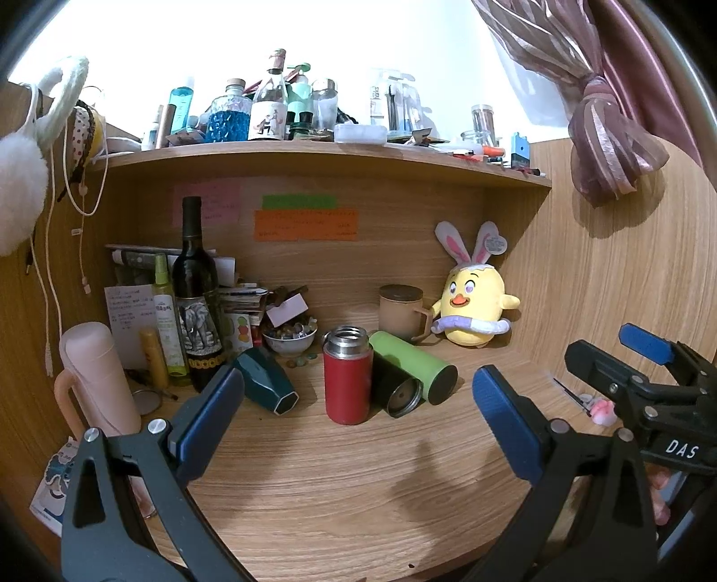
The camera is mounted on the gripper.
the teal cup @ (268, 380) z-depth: 33.9cm
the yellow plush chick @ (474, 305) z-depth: 51.5cm
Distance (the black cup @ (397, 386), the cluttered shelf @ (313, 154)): 31.1cm
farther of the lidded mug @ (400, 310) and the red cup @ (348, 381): the lidded mug
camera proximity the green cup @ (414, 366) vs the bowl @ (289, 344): the green cup
